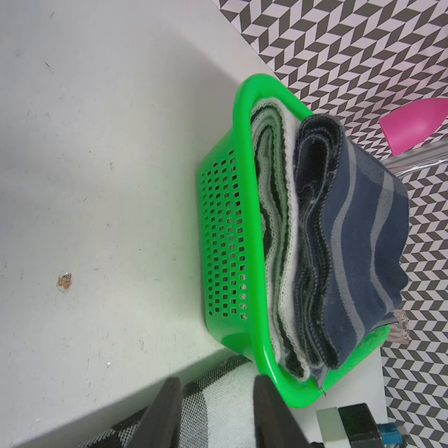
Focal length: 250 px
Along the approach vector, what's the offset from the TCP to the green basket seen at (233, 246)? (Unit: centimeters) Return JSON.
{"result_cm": 12.2}
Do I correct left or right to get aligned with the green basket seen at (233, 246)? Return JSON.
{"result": "right"}
